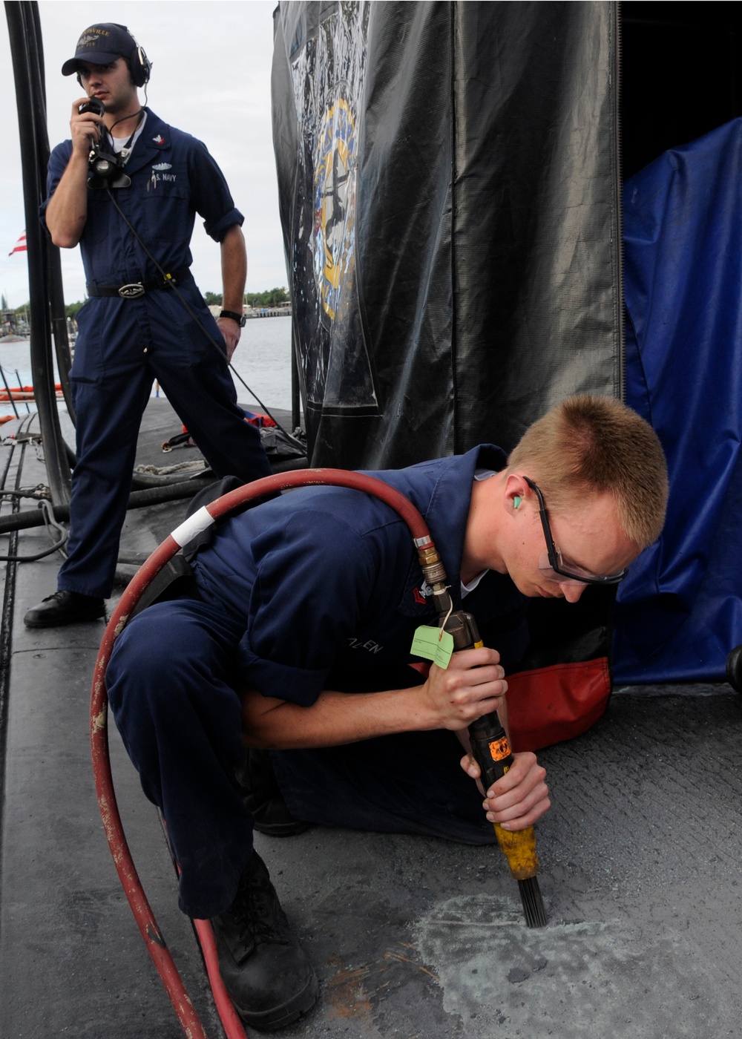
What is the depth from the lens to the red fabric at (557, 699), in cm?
219.7
